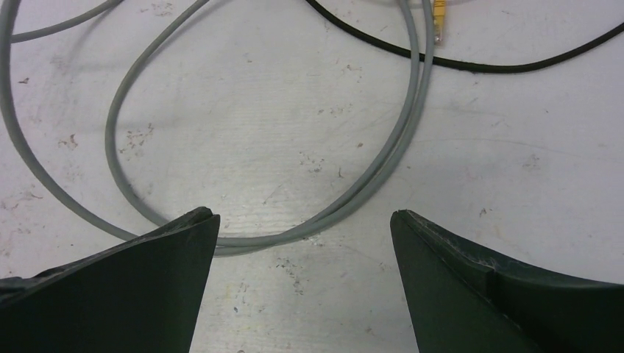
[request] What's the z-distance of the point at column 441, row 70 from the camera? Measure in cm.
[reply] approx. 27.3 cm
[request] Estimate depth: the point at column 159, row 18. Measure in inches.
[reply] approx. 12.8 in
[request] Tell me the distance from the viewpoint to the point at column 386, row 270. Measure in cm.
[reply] approx. 23.7 cm
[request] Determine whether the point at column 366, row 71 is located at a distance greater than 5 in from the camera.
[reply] yes
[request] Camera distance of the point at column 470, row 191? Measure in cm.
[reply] approx. 24.4 cm
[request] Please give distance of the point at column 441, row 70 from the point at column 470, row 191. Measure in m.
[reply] approx. 0.107 m
